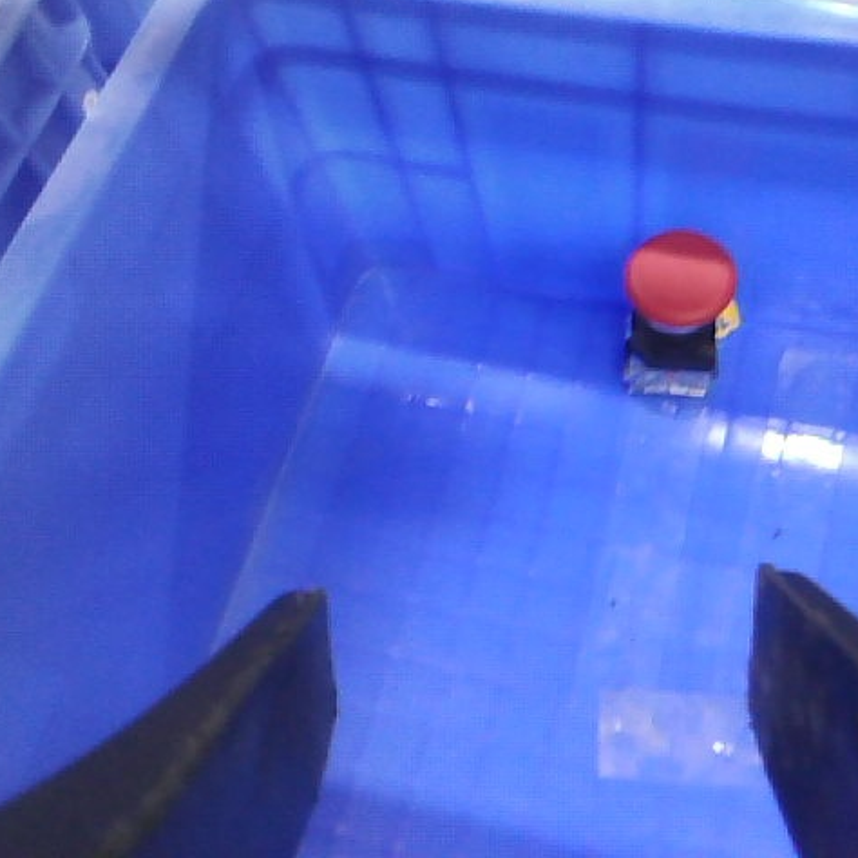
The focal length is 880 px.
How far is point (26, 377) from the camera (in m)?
0.225
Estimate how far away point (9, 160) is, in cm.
27.6
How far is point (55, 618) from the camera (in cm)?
24.8
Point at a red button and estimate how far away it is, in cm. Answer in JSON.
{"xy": [683, 274], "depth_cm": 30.1}
